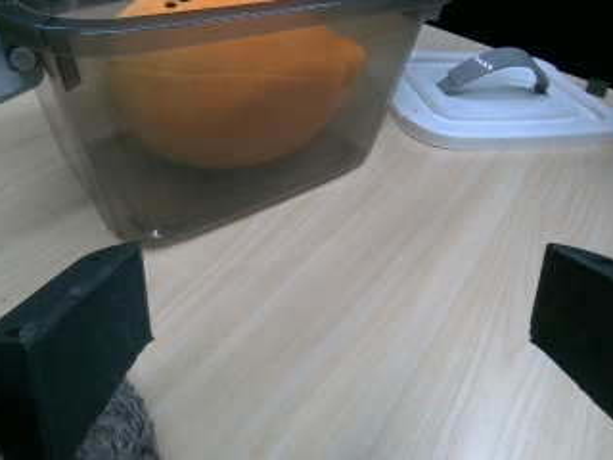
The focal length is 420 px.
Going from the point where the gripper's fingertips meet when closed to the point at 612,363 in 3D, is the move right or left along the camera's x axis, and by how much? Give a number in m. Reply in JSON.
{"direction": "right", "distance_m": 0.046}

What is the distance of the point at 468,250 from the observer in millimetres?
268

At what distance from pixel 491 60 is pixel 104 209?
1.146 feet

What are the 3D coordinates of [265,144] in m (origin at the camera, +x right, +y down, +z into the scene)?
(-0.023, -0.047, 0.231)

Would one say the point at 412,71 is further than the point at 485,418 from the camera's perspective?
Yes

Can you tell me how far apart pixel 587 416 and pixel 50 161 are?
0.35 meters

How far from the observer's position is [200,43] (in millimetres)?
156

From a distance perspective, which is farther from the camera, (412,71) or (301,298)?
(412,71)

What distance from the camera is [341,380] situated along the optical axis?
19.6 centimetres

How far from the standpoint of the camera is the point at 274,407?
18.3 cm

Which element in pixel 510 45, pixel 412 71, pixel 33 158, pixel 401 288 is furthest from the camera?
pixel 510 45

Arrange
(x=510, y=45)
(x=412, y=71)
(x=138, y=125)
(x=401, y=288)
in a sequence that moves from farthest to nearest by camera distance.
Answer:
1. (x=510, y=45)
2. (x=412, y=71)
3. (x=401, y=288)
4. (x=138, y=125)

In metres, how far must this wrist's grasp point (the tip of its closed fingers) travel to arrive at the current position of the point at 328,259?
0.13

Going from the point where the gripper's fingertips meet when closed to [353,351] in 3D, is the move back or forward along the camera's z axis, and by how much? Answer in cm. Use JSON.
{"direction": "forward", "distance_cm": 9.4}

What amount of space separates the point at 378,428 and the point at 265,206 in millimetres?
149

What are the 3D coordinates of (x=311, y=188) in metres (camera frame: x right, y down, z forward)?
(0.003, -0.029, 0.291)

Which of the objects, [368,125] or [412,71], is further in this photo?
[412,71]

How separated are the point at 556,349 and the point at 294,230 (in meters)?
0.18

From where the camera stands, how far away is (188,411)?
0.18 m

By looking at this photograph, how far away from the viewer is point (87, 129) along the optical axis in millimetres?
171

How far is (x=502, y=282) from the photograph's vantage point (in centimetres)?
25.1

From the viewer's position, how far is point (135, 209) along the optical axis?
21.2 centimetres

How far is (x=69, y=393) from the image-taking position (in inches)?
2.49

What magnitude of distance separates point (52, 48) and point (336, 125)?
16.1 cm

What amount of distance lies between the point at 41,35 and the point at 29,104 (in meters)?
0.24

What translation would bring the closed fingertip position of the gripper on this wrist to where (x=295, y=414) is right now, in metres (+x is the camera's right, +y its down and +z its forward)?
(-0.013, 0.074, 0.069)

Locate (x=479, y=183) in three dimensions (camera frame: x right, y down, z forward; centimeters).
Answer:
(13.3, -3.6, 32.1)
